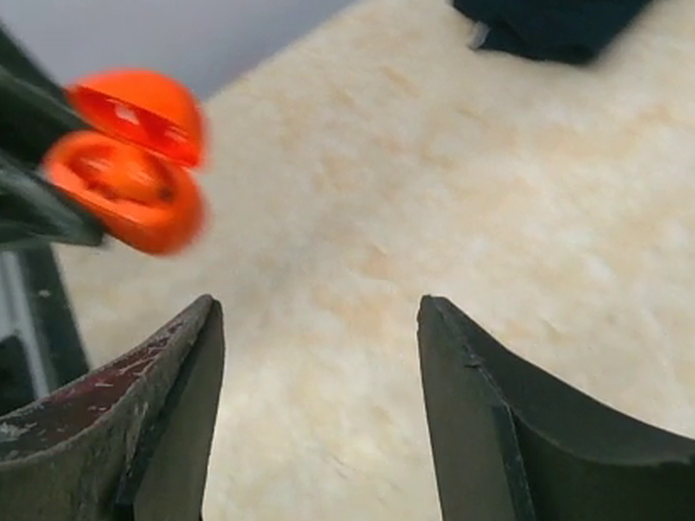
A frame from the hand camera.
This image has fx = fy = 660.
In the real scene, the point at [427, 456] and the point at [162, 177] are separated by twelve inches, point to point.
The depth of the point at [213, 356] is five inches.
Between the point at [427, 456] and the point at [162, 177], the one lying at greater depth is the point at [427, 456].
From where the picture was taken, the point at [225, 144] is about twenty-six inches away.
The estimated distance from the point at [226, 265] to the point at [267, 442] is seven inches.
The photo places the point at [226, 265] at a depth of twenty-three inches.
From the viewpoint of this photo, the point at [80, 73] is twenty-seven inches away.
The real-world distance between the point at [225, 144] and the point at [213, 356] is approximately twenty-two inches.
